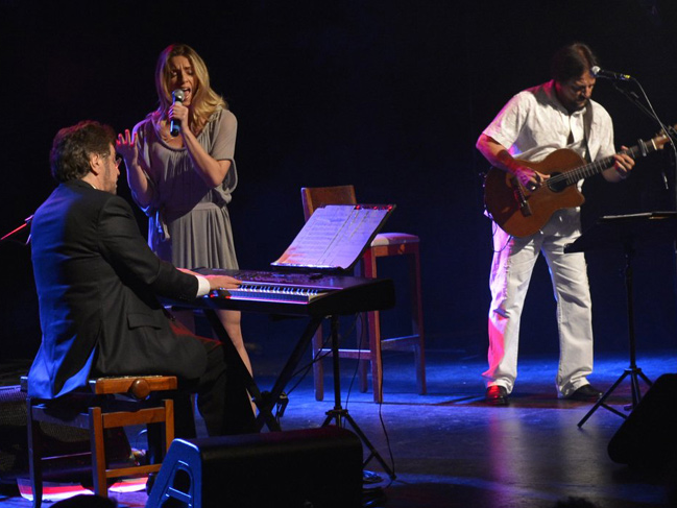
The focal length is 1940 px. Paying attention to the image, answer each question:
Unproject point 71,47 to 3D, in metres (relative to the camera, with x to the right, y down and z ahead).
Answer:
(-1.89, -1.47, 13.74)

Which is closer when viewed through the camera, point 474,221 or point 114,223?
point 114,223

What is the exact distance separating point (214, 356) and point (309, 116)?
8.14 metres

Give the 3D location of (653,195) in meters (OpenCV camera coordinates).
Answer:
(2.33, -0.43, 14.34)

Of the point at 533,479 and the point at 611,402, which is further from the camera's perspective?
the point at 611,402

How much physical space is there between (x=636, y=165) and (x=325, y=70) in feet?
9.22

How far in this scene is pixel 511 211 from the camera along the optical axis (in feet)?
35.7

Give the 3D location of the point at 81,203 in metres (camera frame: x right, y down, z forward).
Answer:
(-0.94, -0.18, 7.10)

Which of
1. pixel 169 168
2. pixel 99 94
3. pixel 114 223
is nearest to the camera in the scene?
pixel 114 223

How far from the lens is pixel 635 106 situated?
46.3ft

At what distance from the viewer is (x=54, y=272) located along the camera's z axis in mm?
7152

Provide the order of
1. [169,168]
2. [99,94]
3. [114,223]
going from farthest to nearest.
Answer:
[99,94], [169,168], [114,223]

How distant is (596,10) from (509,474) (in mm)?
6633

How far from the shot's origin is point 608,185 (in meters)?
14.3

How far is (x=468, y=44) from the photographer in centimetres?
1474

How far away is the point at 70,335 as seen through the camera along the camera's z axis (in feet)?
23.3

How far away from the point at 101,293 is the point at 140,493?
150 centimetres

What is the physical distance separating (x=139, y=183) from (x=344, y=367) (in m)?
5.16

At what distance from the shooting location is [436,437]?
9.50m

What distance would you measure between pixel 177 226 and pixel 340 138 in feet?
21.7

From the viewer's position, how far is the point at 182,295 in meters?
7.45

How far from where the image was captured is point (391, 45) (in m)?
15.6

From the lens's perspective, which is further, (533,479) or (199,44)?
(199,44)
